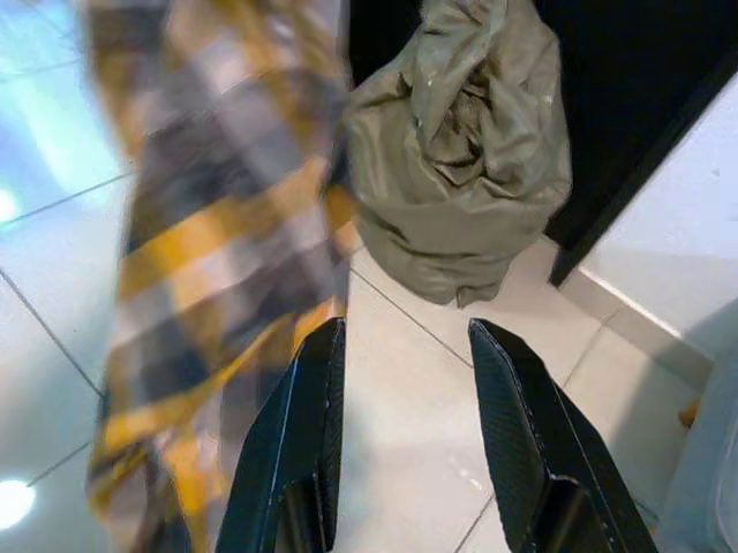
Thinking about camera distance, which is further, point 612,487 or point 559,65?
point 559,65

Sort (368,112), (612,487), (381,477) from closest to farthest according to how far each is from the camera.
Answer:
(612,487), (381,477), (368,112)

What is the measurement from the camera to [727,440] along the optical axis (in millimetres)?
632

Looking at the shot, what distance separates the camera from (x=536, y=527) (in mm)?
72

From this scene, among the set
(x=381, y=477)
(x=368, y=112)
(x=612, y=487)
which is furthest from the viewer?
(x=368, y=112)

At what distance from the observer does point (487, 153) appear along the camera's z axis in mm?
824

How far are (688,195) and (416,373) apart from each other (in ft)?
2.00

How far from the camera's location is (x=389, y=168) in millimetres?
977

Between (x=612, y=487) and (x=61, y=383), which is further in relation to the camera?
(x=61, y=383)

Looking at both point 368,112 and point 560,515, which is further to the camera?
point 368,112

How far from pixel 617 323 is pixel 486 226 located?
1.494ft

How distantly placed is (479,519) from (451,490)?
0.06 metres

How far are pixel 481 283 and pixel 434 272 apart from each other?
111mm

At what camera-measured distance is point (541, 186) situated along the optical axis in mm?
850

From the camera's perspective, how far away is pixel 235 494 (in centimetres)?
6.8

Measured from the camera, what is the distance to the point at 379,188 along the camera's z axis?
98.0 cm

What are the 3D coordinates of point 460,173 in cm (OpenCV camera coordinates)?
(17.2, -17.8, 87.5)

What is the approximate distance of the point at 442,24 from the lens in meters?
0.89

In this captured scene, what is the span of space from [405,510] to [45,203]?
1.01 metres

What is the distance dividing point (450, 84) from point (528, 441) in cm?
81.8

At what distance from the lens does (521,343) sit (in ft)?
0.32

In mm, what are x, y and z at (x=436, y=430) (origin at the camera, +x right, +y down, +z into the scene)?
(127, 306, 872)

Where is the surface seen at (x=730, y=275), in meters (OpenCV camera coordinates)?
(0.678, 0.016, 0.868)
